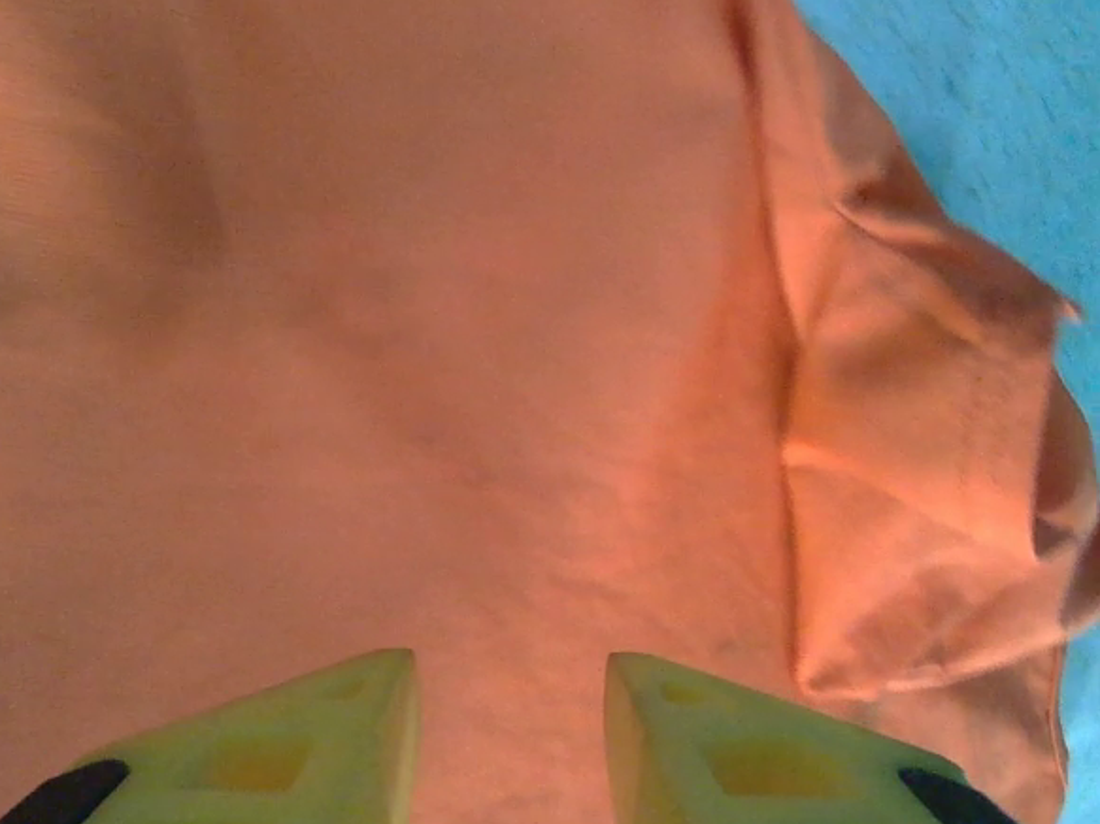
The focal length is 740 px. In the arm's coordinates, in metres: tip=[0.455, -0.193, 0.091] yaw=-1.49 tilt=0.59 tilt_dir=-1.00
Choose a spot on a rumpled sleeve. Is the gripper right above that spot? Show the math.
Rumpled sleeve: pixel (925, 500)
Where the gripper would land: (330, 517)
Gap right in the image ~ 0.151 m
Gap up in the image ~ -0.009 m (measured parallel to the ground, though from here the point appears above the landing spot)
Image right, in the arm's axes = (cos(yaw), sin(yaw)) = (cos(-1.49), sin(-1.49)) = (0.081, -0.997)
Image up, in the arm's axes = (-sin(yaw), cos(yaw)) = (0.997, 0.081)
Move = gap right * image right + gap up * image up = 0.151 * (0.081, -0.997) + (-0.009) * (0.997, 0.081) = (0.003, -0.151) m
Target = tip + move = (0.455, -0.193) + (0.003, -0.151) = (0.458, -0.344) m
Distance to move = sqrt(0.003**2 + (-0.151)**2) = 0.151 m
Lined up (within 0.02 m)? 0.151 >= 0.02, so no
